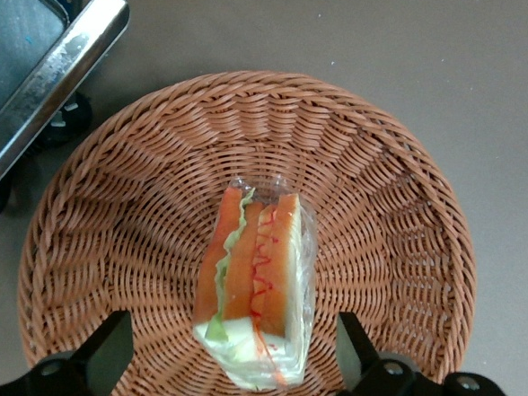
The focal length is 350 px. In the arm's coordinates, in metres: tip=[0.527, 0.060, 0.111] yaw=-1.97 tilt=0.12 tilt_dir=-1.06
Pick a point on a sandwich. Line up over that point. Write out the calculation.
Sandwich: pixel (256, 284)
Where the gripper would land: (236, 318)
Offset right in the picture ≈ 0.009 m
Offset up in the picture ≈ 0.017 m
Picture right, in the arm's axes = (cos(yaw), sin(yaw)) = (cos(-1.97), sin(-1.97)) = (-0.389, -0.921)
Picture up, in the arm's axes = (-sin(yaw), cos(yaw)) = (0.921, -0.389)
Move = offset right × picture right + offset up × picture up = 0.009 × (-0.389, -0.921) + 0.017 × (0.921, -0.389) = (0.012, -0.015) m
Goal = tip + move = (0.527, 0.060) + (0.012, -0.015) = (0.539, 0.045) m
Length of the move = √(0.012² + (-0.015)²) = 0.019 m
Lined up before the move (within 0.02 m)? 0.019 < 0.02, so yes
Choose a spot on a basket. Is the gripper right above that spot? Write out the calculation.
Basket: pixel (118, 220)
Where the gripper would land: (236, 318)
Offset right in the picture ≈ -0.084 m
Offset up in the picture ≈ 0.037 m
Picture right, in the arm's axes = (cos(yaw), sin(yaw)) = (cos(-1.97), sin(-1.97)) = (-0.389, -0.921)
Picture up, in the arm's axes = (-sin(yaw), cos(yaw)) = (0.921, -0.389)
Move = offset right × picture right + offset up × picture up = -0.084 × (-0.389, -0.921) + 0.037 × (0.921, -0.389) = (0.067, 0.063) m
Goal = tip + move = (0.527, 0.060) + (0.067, 0.063) = (0.594, 0.123) m
Length of the move = √(0.067² + 0.063²) = 0.092 m
Lined up (within 0.02 m)? 0.092 ≥ 0.02, so no
